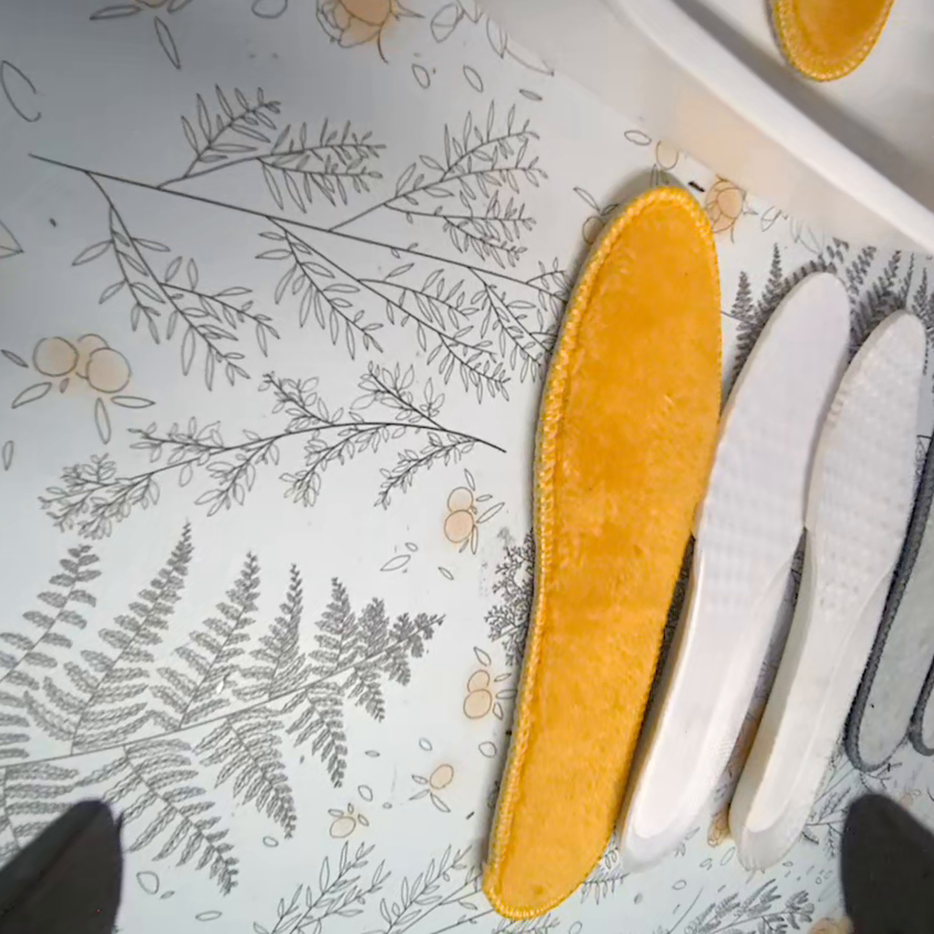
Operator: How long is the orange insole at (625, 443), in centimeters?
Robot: 24.0 cm
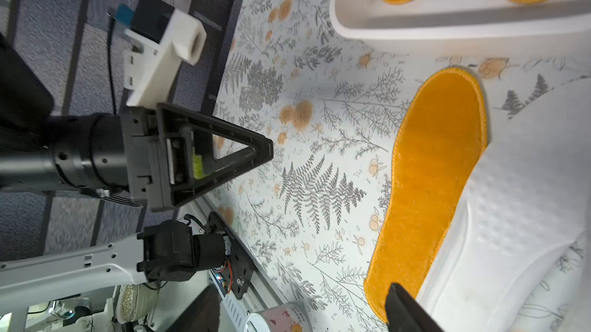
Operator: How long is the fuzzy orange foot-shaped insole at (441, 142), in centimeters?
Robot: 23.0 cm
